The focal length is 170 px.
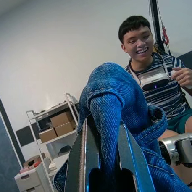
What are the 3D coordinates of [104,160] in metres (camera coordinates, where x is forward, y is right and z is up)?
(0.069, 0.003, -0.026)

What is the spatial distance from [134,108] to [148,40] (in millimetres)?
841

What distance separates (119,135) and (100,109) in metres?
0.015

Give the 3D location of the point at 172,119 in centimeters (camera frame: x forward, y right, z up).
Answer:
(99.7, 44.2, -13.7)

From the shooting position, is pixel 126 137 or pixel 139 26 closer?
pixel 126 137

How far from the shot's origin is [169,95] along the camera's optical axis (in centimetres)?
98.1

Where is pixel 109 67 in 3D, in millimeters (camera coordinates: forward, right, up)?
(110, 9, 19)

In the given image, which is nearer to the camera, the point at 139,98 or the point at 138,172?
the point at 138,172

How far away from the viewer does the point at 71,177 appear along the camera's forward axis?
0.063 meters

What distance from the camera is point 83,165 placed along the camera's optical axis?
64 millimetres

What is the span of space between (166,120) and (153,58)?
0.875 metres

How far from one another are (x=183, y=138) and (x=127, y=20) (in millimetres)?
678

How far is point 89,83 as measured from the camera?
0.099 meters

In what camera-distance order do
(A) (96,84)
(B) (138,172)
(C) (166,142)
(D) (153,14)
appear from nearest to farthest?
(B) (138,172)
(A) (96,84)
(C) (166,142)
(D) (153,14)

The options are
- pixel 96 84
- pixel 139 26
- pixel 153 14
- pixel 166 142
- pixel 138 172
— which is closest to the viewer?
pixel 138 172

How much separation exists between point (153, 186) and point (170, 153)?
35.0 cm

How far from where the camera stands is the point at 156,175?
0.103 metres

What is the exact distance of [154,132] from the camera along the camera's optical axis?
4.58 inches

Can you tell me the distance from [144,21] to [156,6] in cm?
62.6

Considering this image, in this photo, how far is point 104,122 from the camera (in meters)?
0.075

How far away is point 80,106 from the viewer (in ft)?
0.385

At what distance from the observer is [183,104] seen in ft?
3.342
